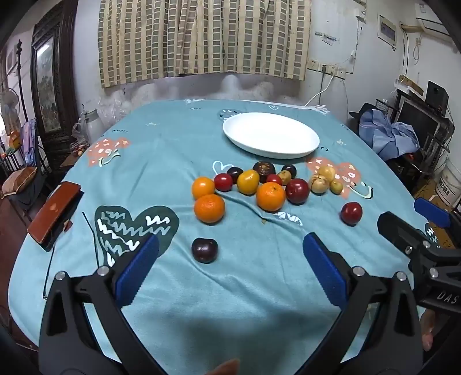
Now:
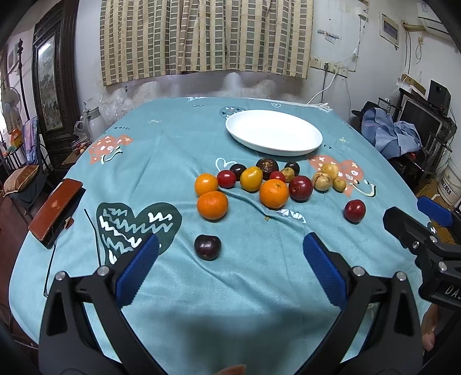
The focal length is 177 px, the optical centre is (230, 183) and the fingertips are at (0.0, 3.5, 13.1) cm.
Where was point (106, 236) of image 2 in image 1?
[104, 239]
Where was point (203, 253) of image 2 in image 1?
[200, 256]
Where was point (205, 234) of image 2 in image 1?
[202, 237]
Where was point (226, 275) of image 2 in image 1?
[224, 277]
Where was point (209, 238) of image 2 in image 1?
[206, 241]
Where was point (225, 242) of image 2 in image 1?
[222, 245]
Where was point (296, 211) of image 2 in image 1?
[293, 213]
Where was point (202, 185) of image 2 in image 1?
[200, 189]
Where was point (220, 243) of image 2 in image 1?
[217, 246]
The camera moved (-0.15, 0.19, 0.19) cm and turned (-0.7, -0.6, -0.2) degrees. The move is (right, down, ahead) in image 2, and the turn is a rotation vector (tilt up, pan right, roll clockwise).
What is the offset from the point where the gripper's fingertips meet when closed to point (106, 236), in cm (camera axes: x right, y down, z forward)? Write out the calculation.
In image 1: (104, 239)
Lens distortion: too large to triangulate
Estimated depth ≈ 18.8 cm
Right of the camera ≈ -16.7 cm
Down from the camera ≈ 7.2 cm
Offset = (right, down, depth) - fingertips = (-16.7, 7.2, 18.8) - (0.0, 3.5, 13.1) = (-16.7, 3.7, 5.7) cm
Between the fingers? no
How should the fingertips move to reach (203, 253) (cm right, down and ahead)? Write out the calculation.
In image 1: (200, 256)
Lens distortion: small
With the camera's turn undone = (200, 256) rotated by (0.7, 0.6, 0.2) degrees = (202, 253)
Parallax in x = 202 - 203 = -1 px, too small to triangulate
Estimated depth ≈ 19.4 cm
Right of the camera ≈ -3.2 cm
Down from the camera ≈ 8.2 cm
Offset = (right, down, depth) - fingertips = (-3.2, 8.2, 19.4) - (0.0, 3.5, 13.1) = (-3.2, 4.7, 6.3) cm
Between the fingers? no
